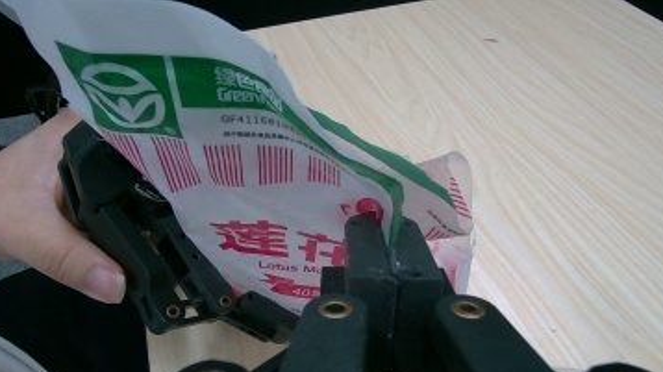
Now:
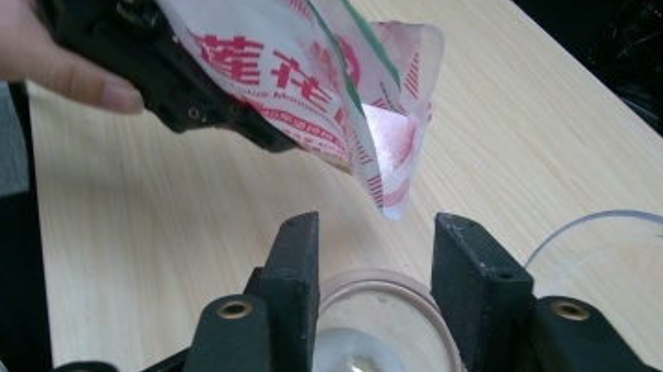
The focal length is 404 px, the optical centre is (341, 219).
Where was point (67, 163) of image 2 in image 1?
hidden
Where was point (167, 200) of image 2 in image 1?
hidden
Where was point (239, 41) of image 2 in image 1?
moved
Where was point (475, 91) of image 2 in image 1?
[598, 106]
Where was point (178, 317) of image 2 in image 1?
out of view
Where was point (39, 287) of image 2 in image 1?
[141, 352]
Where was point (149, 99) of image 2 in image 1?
moved
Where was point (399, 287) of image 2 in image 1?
out of view
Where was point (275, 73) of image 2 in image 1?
moved
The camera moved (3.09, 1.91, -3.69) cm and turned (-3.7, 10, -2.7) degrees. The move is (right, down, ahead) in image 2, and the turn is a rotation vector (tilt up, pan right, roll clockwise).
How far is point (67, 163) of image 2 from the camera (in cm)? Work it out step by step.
Same point in image 1: hidden, so can't triangulate
Depth by eye ≈ 29.0 cm
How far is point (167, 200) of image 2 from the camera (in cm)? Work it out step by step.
Same point in image 1: hidden, so can't triangulate
Depth by eye ≈ 28.8 cm
